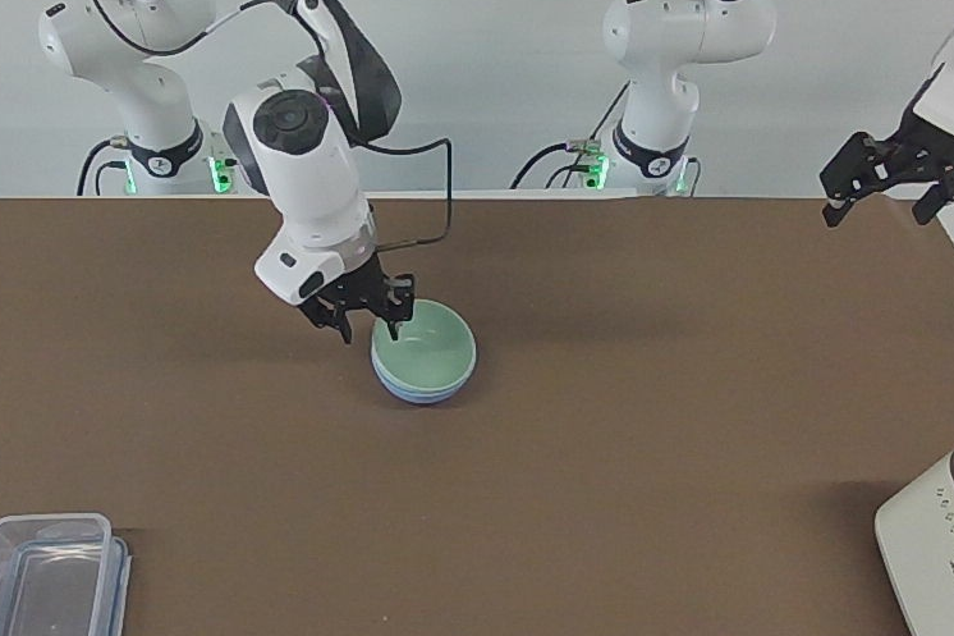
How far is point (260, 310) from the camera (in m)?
1.113
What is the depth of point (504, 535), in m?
0.925
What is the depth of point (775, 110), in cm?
191.5
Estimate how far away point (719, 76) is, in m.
1.831
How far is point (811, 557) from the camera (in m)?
0.916
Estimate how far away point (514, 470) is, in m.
0.974
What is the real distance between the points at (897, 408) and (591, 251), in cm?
46.0
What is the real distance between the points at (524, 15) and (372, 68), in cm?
105.3
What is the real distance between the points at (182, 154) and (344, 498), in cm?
66.7
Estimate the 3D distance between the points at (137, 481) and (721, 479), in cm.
71.8
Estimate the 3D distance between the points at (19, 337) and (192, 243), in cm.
27.3
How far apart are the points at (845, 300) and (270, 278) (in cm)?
85.4
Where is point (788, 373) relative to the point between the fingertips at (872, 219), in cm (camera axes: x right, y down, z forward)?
6.4, 15.8, 30.4
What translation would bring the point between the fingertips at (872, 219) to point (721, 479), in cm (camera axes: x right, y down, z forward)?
-6.5, 28.6, 20.7
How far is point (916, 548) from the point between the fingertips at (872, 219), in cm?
36.5
